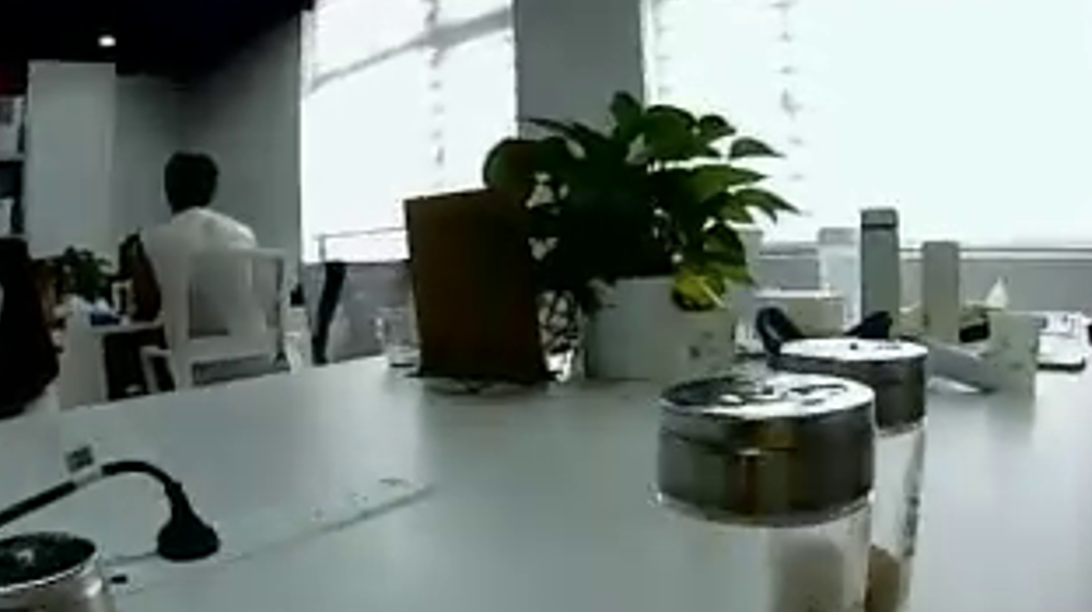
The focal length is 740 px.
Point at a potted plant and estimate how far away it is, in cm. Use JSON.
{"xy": [635, 201], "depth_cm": 88.1}
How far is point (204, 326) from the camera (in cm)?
245.0
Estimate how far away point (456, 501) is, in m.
0.477
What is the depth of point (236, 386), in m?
1.011
